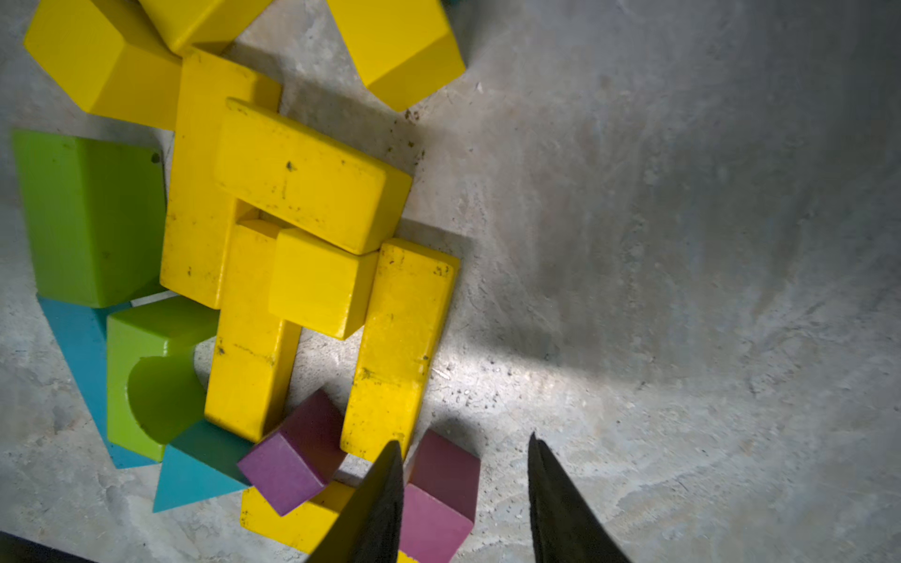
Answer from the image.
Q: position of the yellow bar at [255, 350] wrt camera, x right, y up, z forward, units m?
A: (-0.087, -0.029, 0.135)
